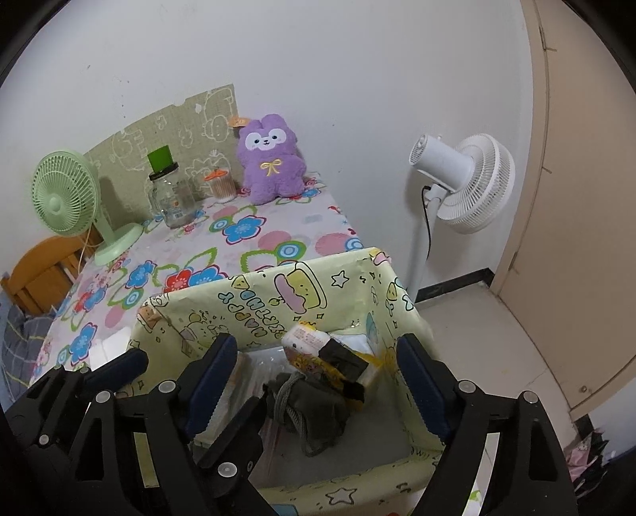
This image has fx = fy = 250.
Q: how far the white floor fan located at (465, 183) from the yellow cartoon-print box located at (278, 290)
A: 21.8 inches
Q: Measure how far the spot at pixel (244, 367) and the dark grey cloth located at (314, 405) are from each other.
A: 3.6 inches
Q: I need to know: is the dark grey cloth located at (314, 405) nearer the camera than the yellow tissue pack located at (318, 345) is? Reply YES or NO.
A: YES
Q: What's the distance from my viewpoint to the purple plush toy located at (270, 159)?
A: 18.1 inches
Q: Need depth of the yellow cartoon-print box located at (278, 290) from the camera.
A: 6.9 inches
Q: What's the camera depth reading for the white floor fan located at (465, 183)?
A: 19.3 inches
